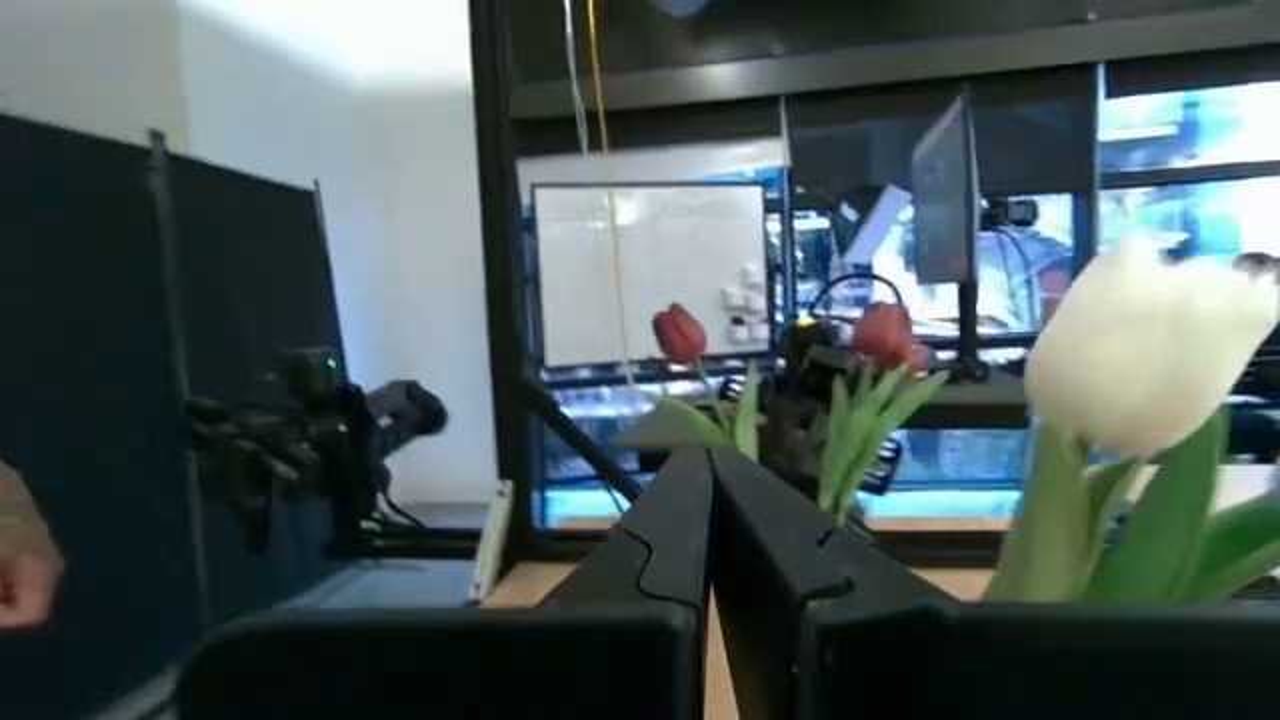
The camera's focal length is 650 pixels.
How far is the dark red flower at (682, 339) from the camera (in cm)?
51.8
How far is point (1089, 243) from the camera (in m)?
3.476
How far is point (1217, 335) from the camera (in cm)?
12.8
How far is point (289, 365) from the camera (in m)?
0.786
